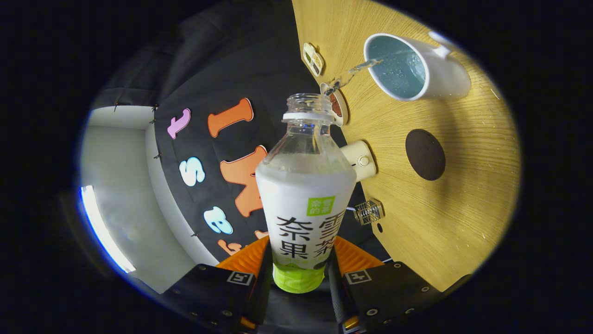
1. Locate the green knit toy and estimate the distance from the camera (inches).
green knit toy not visible
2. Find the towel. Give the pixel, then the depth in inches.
no towel in view
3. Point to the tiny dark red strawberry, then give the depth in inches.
can't see any tiny dark red strawberry
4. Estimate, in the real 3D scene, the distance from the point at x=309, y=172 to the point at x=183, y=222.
65.5 inches
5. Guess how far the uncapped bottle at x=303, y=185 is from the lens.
2.7 inches
